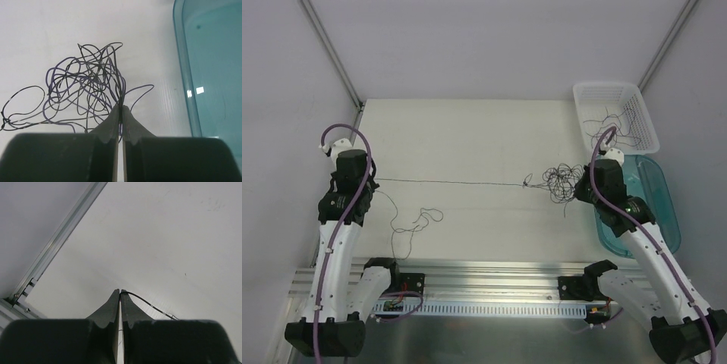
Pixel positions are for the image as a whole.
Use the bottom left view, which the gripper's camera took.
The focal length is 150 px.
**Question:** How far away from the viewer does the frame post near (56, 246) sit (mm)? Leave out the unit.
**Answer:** 391

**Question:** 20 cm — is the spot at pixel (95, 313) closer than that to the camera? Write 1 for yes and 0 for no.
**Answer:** 1

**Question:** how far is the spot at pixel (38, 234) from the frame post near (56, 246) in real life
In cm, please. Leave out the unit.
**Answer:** 5.6

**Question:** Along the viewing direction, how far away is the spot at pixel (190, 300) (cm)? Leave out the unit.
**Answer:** 35.5

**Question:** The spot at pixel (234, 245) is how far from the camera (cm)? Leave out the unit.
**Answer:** 36.4

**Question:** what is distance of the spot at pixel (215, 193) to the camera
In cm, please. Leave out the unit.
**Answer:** 37.7

